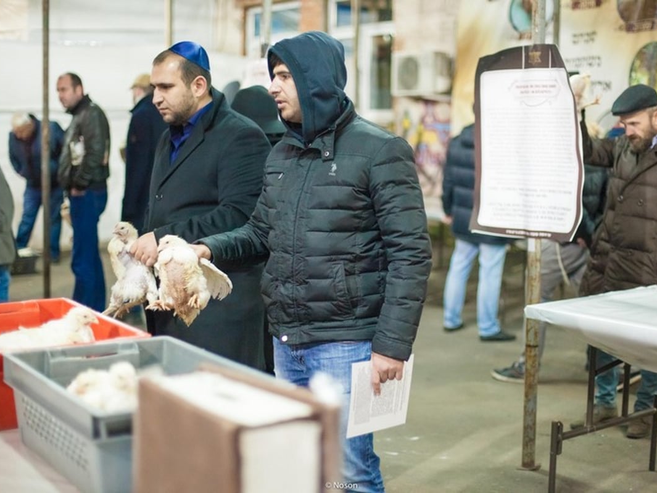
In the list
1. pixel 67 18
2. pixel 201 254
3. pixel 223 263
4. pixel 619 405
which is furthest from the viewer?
pixel 67 18

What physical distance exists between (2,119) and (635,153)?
168 inches

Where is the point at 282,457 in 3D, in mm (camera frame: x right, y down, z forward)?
(-58, 267, 1104)

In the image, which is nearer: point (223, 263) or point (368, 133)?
point (368, 133)

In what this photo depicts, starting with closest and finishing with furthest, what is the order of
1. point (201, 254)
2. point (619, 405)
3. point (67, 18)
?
point (201, 254)
point (619, 405)
point (67, 18)

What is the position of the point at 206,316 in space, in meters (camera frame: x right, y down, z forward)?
(-0.44, 0.25, 3.14)

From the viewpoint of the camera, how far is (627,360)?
3315mm

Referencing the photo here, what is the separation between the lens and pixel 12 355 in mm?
1782

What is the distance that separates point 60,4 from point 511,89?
583 cm

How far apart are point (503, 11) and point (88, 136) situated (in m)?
3.56

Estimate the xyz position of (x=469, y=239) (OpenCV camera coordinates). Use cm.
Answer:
(106, -6, 652)

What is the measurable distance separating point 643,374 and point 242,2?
20.2ft

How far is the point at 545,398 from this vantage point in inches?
198

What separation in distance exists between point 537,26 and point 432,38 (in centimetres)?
543

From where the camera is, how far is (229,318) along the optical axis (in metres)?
3.16

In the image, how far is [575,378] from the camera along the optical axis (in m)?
5.49

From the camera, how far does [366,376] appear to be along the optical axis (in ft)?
8.40

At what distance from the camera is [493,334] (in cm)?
646

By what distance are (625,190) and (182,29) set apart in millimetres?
5493

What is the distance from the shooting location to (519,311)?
7.60m

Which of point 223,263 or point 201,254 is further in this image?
point 223,263

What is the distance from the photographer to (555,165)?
11.3 ft

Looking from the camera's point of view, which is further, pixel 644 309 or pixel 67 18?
pixel 67 18
